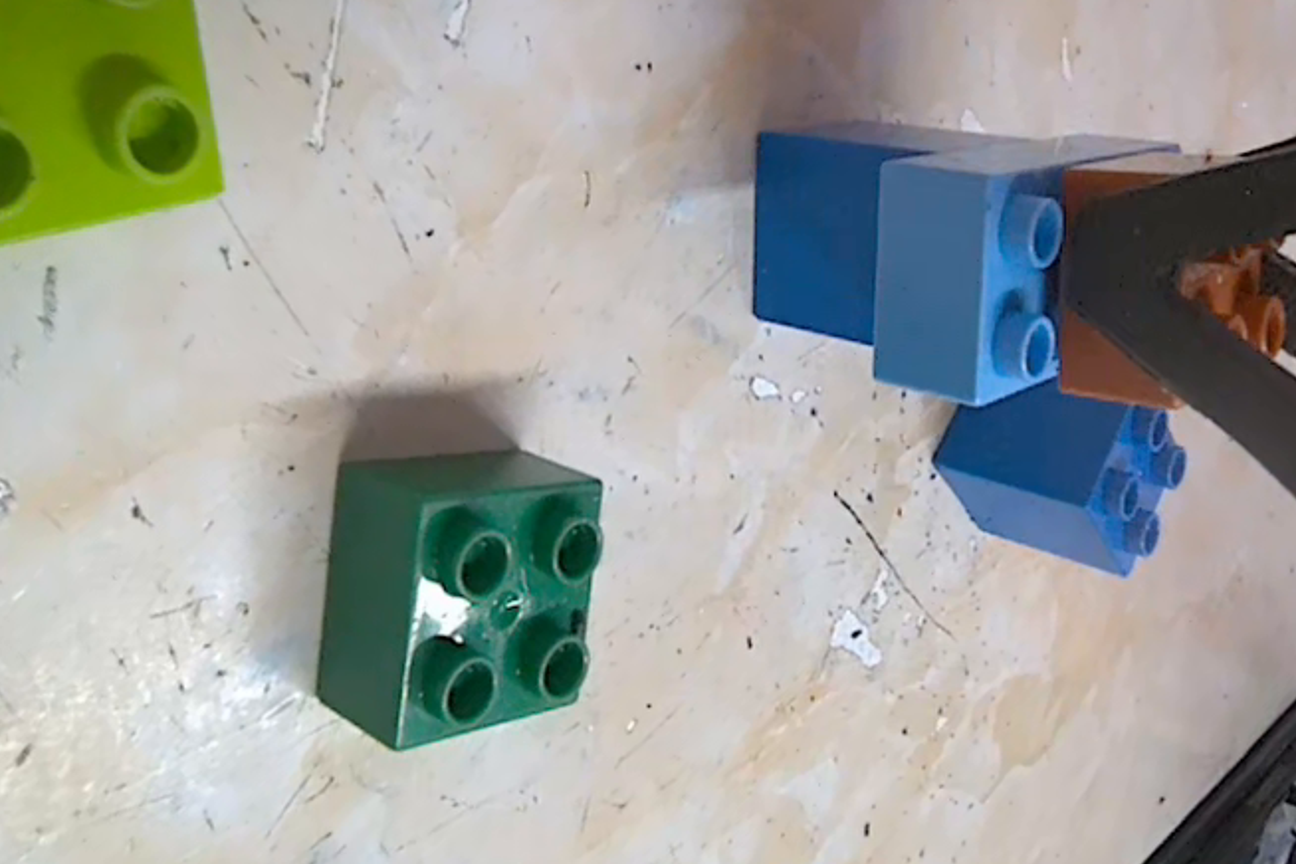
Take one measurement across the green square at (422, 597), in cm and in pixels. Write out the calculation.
Physical size: about 3.6 cm
Edges: (325, 589), (587, 611)
Apparent size = sqrt((587 - 325)^2 + (611 - 589)^2) = 263 px
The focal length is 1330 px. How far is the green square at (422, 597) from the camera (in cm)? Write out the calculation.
Distance = focal length * physical size / apparent size = 1330 * 3.6 / 263 = 18.2 cm
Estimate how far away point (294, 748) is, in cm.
18.1
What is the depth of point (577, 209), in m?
0.203
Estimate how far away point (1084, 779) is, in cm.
39.0
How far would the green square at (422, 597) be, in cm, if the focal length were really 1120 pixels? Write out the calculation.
Distance = focal length * physical size / apparent size = 1120 * 3.6 / 263 = 15.3 cm
